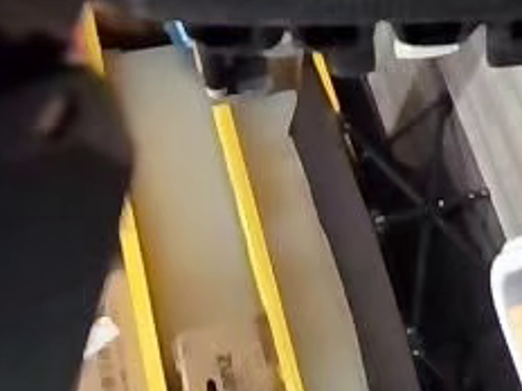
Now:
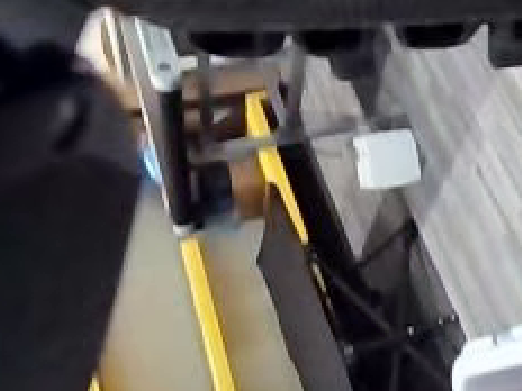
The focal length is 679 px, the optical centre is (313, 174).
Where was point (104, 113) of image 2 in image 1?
on the gripper
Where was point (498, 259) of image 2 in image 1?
out of view
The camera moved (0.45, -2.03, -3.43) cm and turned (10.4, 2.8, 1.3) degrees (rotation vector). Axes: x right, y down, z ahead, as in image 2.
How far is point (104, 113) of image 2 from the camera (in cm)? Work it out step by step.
In image 1: it moves with the camera, so can't triangulate
Depth ~ 6.3 cm
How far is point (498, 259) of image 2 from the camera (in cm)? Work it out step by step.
In image 1: out of view, so can't triangulate
Depth ~ 160.0 cm
